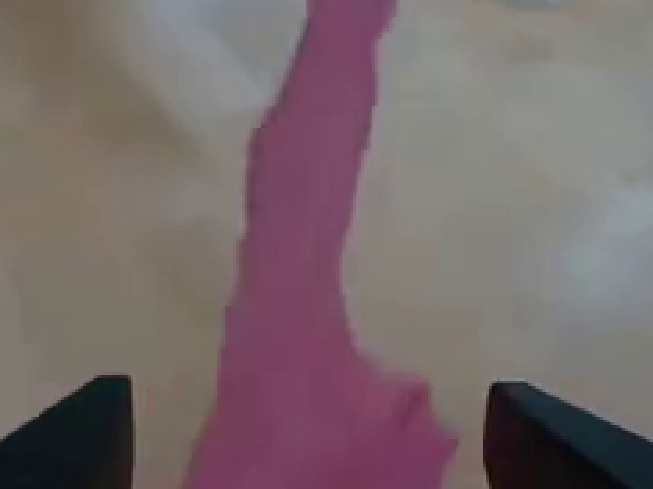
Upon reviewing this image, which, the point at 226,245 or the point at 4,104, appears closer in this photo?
the point at 226,245

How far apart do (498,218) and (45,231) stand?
0.515ft

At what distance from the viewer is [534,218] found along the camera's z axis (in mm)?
325

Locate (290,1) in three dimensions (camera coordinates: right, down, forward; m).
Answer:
(-0.019, -0.118, 0.443)

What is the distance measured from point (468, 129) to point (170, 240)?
0.132 m

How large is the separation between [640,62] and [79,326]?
27.5cm

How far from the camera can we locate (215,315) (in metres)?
0.279

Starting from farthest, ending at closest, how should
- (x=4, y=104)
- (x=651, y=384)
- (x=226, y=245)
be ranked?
1. (x=4, y=104)
2. (x=226, y=245)
3. (x=651, y=384)

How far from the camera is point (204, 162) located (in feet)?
1.115

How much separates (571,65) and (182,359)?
0.769ft

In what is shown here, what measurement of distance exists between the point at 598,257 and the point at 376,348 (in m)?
0.088

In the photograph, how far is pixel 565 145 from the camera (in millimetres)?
360

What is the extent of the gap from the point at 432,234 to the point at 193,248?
0.081 metres

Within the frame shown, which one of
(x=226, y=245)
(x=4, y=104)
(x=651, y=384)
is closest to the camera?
(x=651, y=384)

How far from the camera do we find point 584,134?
0.366m

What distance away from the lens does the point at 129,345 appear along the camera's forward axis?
0.267 m

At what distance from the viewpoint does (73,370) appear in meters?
0.258

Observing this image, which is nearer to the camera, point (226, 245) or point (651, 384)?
point (651, 384)

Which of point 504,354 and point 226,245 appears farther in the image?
point 226,245

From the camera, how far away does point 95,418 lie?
0.089m

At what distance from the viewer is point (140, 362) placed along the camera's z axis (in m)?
0.263

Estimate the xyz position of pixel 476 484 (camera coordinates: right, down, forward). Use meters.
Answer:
(0.038, 0.062, 0.239)

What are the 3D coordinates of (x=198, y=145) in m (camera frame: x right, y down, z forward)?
(-0.050, -0.038, 0.347)
